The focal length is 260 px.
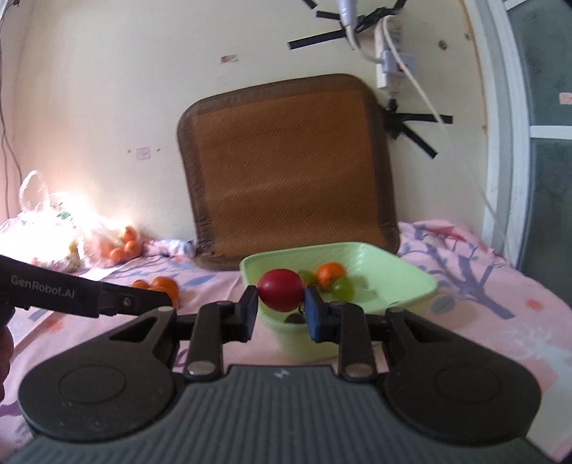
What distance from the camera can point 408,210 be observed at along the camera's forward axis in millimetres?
487

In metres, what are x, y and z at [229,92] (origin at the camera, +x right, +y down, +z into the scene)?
(-0.094, -0.255, 0.448)

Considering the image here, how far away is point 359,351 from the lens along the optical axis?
0.063 m

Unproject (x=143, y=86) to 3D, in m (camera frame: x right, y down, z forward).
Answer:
(-0.288, -0.300, 0.454)

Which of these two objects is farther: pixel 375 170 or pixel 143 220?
pixel 143 220

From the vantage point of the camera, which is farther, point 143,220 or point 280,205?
point 143,220

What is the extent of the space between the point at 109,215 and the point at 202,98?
343mm

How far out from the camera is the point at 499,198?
42.3cm

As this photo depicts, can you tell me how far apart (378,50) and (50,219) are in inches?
28.77

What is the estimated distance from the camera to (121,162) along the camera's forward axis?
50.0 centimetres

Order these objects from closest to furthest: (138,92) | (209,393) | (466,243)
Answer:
(209,393) < (466,243) < (138,92)

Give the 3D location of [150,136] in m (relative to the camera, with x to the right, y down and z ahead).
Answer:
(-0.266, -0.191, 0.482)

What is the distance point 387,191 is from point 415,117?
0.536 ft

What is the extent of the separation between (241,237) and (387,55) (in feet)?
1.392

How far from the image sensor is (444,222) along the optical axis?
0.459m

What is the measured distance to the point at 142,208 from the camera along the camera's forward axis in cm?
52.5

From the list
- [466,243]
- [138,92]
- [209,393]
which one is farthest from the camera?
[138,92]

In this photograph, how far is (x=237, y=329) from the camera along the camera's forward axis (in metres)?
0.095

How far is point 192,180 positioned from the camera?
0.492 m

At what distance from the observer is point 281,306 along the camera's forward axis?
0.139 m

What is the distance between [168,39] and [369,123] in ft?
1.469

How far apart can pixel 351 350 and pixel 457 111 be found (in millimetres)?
577

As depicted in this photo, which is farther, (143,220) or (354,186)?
(143,220)
